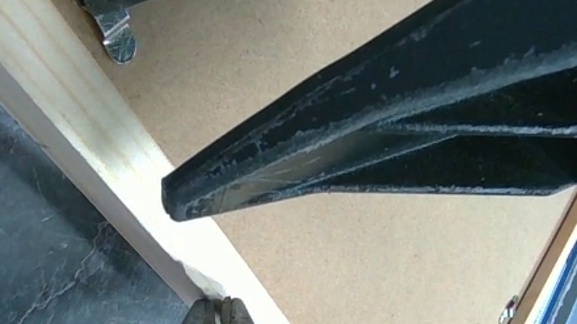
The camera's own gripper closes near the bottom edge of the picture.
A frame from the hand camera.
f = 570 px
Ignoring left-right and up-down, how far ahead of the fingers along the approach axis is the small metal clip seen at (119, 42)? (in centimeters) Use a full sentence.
The gripper's remaining advance to be level with the small metal clip seen at (119, 42) is 2.7cm.
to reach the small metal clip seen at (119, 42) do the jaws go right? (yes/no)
No
